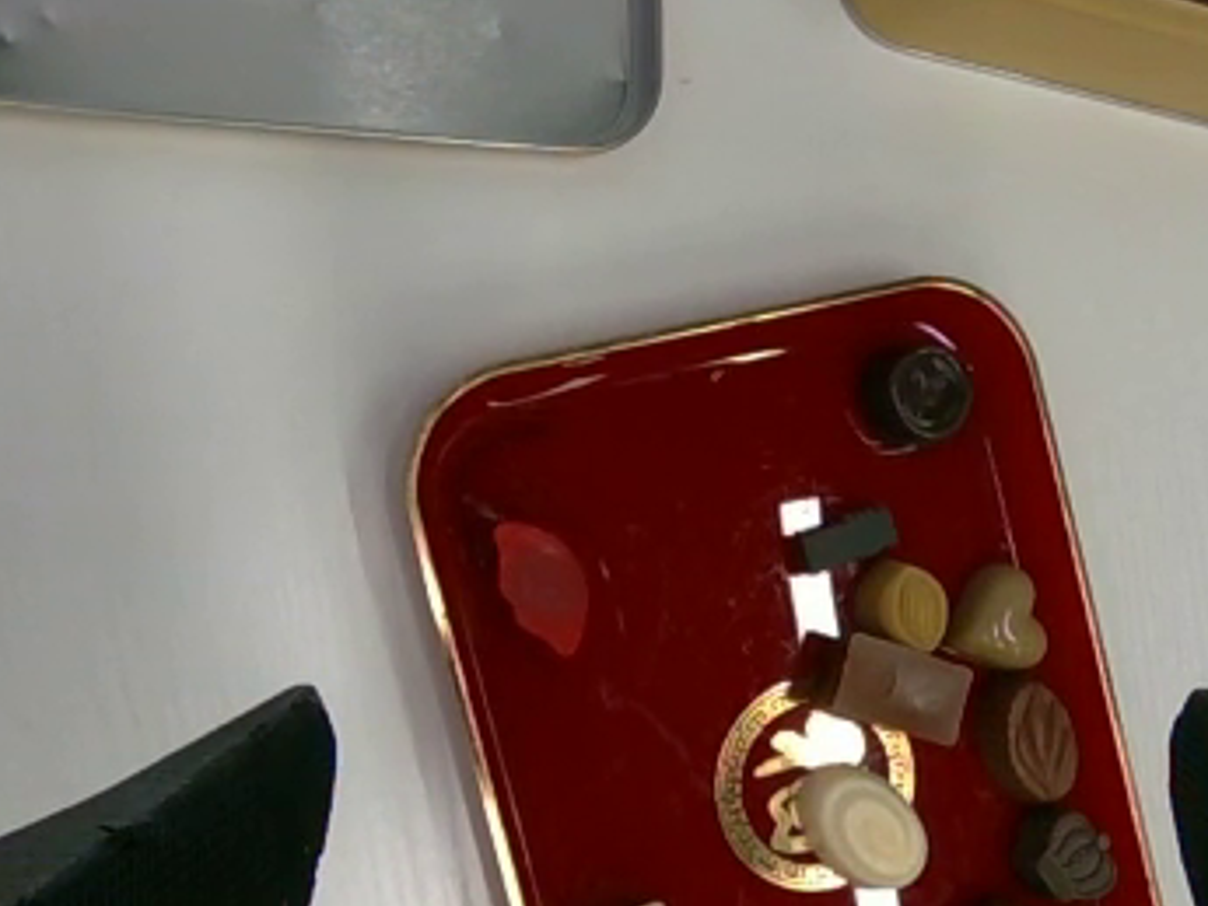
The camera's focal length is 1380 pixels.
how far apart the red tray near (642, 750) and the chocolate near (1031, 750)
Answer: 10.3 centimeters
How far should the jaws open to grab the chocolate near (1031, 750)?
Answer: 2.5 centimeters
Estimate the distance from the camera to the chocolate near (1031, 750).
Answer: 36.3 centimeters
